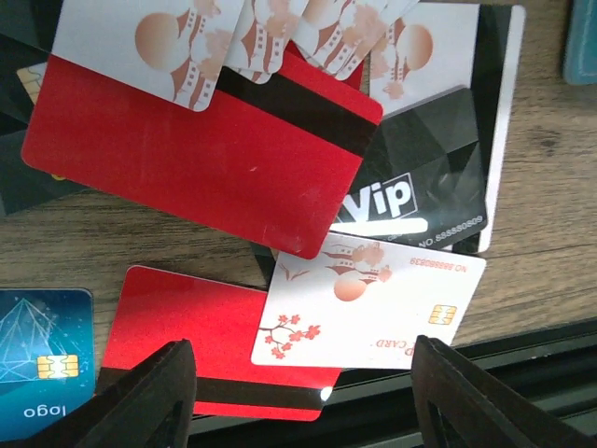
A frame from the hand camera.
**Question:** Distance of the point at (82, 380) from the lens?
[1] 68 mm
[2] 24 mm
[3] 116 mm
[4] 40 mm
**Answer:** 3

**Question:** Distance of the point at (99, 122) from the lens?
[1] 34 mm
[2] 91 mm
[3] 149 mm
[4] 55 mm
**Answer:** 2

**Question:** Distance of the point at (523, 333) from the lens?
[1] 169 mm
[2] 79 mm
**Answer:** 1

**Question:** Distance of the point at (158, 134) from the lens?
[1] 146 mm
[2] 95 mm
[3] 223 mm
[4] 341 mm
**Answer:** 2

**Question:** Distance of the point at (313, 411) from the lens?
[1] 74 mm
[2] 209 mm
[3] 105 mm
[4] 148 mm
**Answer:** 4

